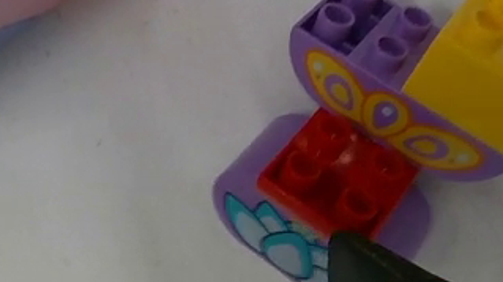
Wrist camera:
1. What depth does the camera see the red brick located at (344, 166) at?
16.0 cm
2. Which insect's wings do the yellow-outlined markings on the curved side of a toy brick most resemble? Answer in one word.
Butterfly
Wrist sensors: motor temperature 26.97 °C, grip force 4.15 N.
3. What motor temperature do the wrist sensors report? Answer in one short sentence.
The motor temperature is 26.97 °C.
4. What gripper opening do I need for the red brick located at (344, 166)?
3.1 cm
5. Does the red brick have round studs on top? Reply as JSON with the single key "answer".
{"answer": "yes"}
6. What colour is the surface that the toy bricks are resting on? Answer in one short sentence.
The surface is white.
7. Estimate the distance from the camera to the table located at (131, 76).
24.3 cm
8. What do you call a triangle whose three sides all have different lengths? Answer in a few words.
A scalene triangle
